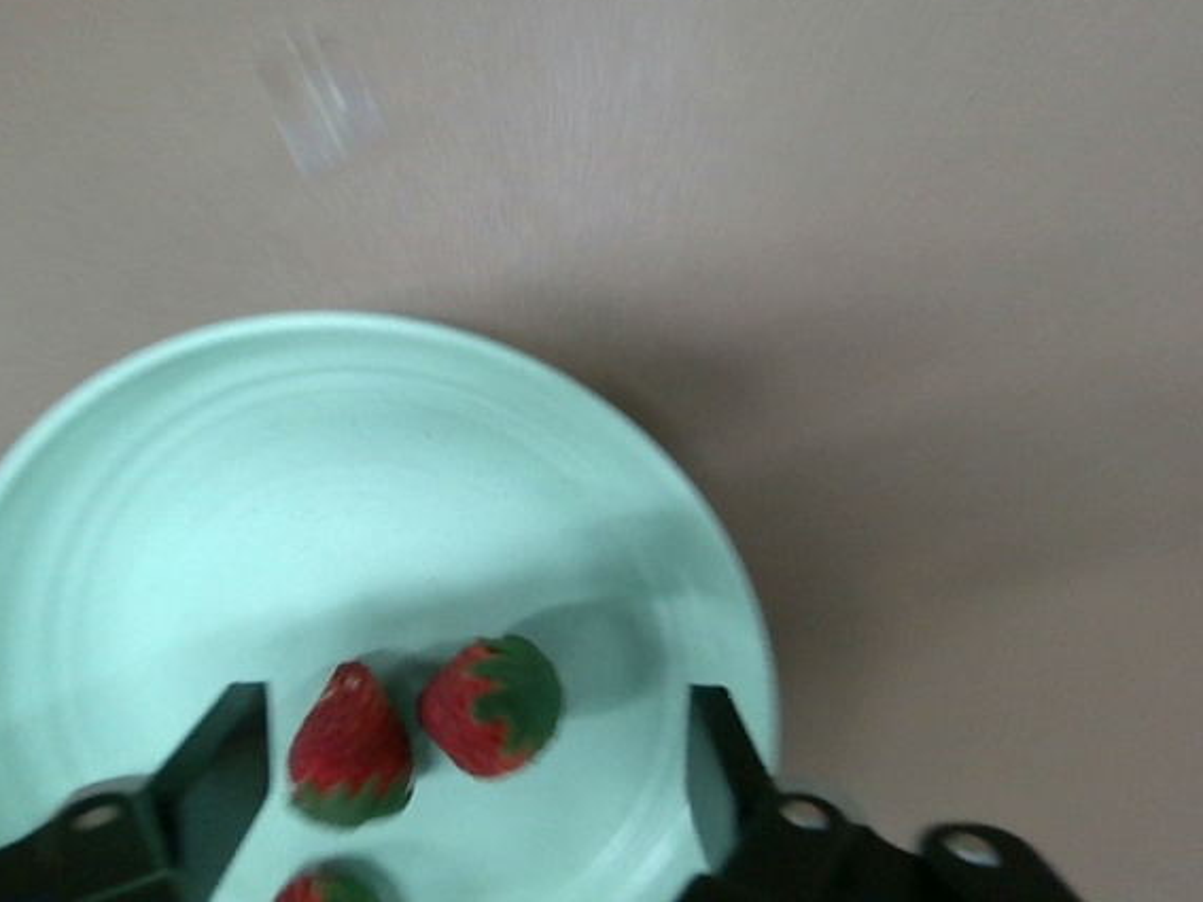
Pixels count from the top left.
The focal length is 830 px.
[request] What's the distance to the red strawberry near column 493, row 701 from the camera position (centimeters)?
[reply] 18.4 cm
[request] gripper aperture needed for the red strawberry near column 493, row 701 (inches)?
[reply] 1.2 in
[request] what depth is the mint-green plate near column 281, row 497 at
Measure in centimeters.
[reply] 20.2 cm
